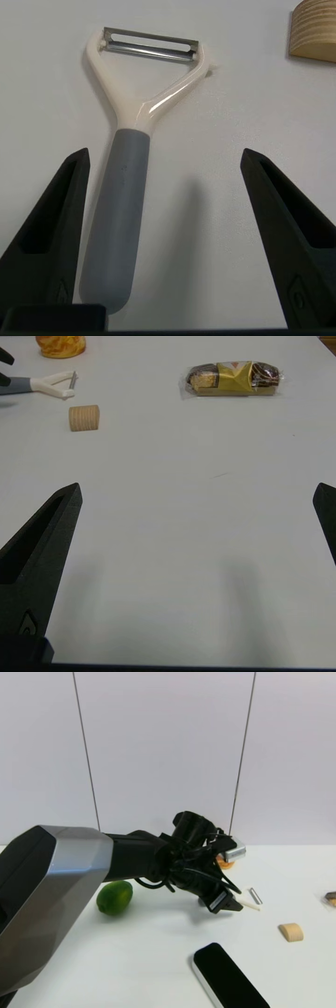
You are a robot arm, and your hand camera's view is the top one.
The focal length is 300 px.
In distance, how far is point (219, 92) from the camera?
0.171 meters

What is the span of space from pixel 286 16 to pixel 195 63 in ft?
0.204

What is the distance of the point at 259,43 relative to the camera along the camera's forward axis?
178 millimetres

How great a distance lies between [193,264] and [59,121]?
0.105 metres

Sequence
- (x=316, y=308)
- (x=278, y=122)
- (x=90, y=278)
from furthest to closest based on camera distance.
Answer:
(x=278, y=122) > (x=90, y=278) > (x=316, y=308)

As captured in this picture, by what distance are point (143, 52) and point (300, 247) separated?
5.28 inches

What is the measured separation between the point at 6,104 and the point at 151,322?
0.454 ft

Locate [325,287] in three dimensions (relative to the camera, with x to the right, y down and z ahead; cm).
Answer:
(3.6, 2.8, 7.1)

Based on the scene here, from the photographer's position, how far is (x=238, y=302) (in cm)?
15.1

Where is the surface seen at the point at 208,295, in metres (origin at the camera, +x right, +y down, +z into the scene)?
(0.020, 0.064, 0.151)

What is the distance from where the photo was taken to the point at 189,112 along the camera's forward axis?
0.168 m

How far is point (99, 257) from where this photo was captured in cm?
12.9

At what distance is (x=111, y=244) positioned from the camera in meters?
0.131

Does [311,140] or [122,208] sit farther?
[311,140]

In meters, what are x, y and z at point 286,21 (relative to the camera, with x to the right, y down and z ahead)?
(0.069, -0.086, 0.181)

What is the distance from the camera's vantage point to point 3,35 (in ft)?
0.550

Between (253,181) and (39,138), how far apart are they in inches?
4.42

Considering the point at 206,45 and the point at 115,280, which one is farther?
the point at 206,45

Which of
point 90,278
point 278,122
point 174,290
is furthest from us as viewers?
point 278,122

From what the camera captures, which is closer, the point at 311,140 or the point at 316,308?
the point at 316,308

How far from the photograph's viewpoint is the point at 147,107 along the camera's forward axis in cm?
16.1

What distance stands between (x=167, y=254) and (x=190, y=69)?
0.334ft

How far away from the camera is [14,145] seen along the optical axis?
0.157m
